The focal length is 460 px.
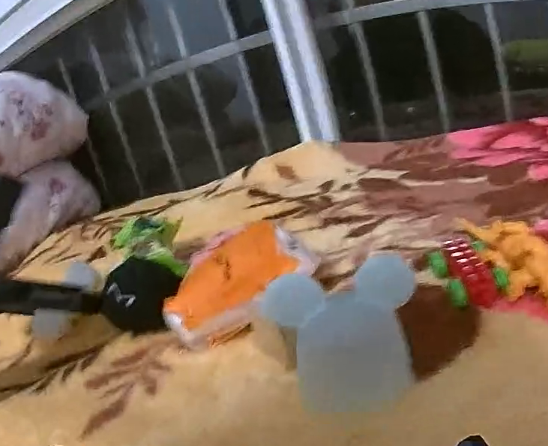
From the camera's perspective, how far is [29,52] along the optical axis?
2.781 ft

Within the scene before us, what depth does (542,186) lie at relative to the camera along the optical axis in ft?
1.349

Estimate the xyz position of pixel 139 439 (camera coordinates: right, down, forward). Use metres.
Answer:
(-0.069, 0.108, 0.210)

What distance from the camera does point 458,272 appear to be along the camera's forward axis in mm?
283

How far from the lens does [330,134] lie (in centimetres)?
67.1

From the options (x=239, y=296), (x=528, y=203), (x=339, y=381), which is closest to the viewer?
(x=339, y=381)

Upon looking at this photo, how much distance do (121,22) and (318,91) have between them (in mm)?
485

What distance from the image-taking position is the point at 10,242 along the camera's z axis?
630 millimetres

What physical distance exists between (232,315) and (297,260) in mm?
63

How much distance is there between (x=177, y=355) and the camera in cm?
31.0

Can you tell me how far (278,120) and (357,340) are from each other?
66.5cm

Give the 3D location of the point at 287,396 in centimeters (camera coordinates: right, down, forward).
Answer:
(0.8, 9.4, 24.1)

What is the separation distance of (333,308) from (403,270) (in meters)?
0.040

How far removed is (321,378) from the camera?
8.85 inches

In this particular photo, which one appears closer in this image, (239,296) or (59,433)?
(59,433)

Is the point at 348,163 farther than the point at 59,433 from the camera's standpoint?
Yes

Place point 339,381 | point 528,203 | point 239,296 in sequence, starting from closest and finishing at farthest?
point 339,381
point 239,296
point 528,203

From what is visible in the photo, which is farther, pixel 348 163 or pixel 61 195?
pixel 61 195

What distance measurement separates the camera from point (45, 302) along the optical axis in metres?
0.293

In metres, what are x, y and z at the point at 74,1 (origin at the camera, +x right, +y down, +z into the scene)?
(-0.338, -0.409, 0.695)

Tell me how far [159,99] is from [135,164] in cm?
16.8

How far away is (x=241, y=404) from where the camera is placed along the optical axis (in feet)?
0.790

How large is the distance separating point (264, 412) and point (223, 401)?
31 mm
